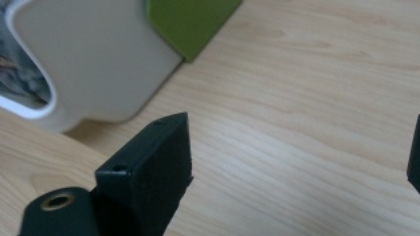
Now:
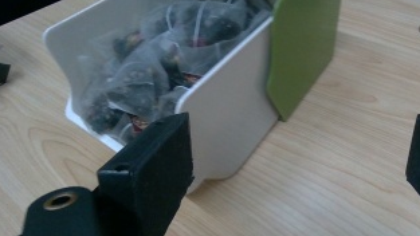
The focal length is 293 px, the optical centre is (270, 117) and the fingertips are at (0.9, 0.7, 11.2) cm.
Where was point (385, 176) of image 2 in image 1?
[287, 99]
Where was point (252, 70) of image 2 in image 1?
out of view
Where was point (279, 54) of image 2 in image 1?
out of view
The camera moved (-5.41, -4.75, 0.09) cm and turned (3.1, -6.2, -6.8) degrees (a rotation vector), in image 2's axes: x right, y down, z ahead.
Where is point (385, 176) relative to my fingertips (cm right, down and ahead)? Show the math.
Match in image 1: (287, 99)
Lens distortion: small
With the camera's turn undone = (287, 99) rotated by (-3.1, 6.2, 6.8) degrees = (320, 119)
Shift in x = 320 - 385 = -65 px
Pixels from centre = 320 - 270 = 50 px
Depth = (focal length * move right - pixels from centre * move ahead) / shift = (293 * (-5.41) - 50 * 0.09) / (-65) = (-1585.13 - 4.5) / (-65) = -1589.63 / (-65) = 24.5 cm
Right of the camera = (x - centre x) * depth / focal length = (385 - 270) * 24.5 / 293 = 9.6 cm
Down from the camera = (y - centre y) * depth / focal length = (176 - 117) * 24.5 / 293 = 4.9 cm
Offset = (right, down, depth) - fingertips = (9.6, 4.9, 24.5) - (0.9, 0.7, 11.2) = (8.7, 4.2, 13.3) cm
Between the fingers? no
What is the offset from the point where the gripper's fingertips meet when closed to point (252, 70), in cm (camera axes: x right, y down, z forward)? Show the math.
Match in image 1: out of view, so can't triangulate
Depth by eye: about 19.9 cm
Right of the camera = (x - centre x) * depth / focal length = (252 - 270) * 19.9 / 293 = -1.2 cm
Down from the camera = (y - centre y) * depth / focal length = (70 - 117) * 19.9 / 293 = -3.2 cm
Offset = (right, down, depth) - fingertips = (-1.2, -3.2, 19.9) - (0.9, 0.7, 11.2) = (-2.1, -3.9, 8.7) cm
Between the fingers? no
